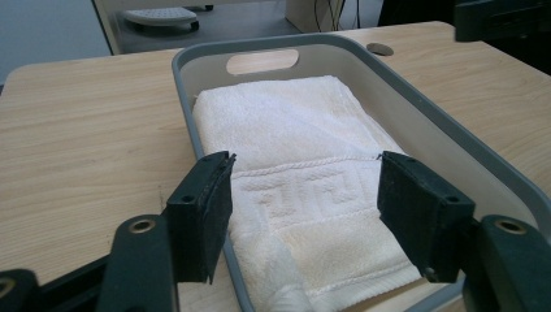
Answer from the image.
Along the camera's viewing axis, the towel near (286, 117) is 234 millimeters out.
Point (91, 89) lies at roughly 353 millimeters from the camera.
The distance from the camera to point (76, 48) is 1144 millimeters.
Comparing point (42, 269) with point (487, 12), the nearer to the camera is point (487, 12).
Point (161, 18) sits 1606 millimeters from the camera.
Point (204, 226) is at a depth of 72 millimeters.
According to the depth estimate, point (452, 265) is 73 millimeters from the camera.
